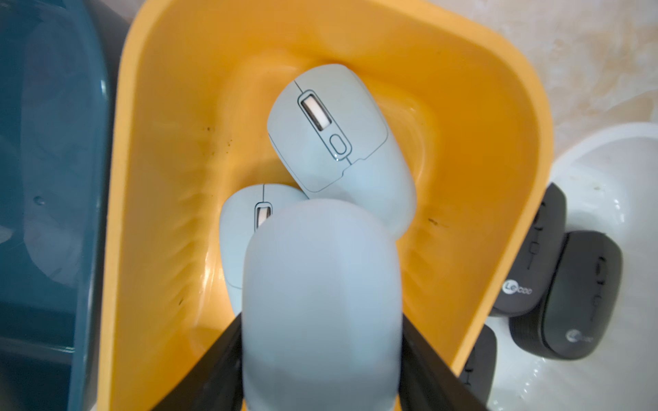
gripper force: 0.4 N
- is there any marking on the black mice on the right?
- yes, there's pale logo lettering on them.
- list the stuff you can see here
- computer mice, yellow, white and blue containers, gripper fingers
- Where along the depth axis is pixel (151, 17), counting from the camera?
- 2.9in
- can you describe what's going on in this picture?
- a gripper with dark fingers is holding a pale, rounded object over a yellow-orange bin that has two light grey computer mice in it. to the right there's a white container with some black mice, and on the left is part of a dark blue container. they're sitting on a light, mottled surface.
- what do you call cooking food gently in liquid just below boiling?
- simmering
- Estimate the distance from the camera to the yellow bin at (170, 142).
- 4.1in
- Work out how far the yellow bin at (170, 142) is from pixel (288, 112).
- 2.2in
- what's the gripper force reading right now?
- 0.4 N
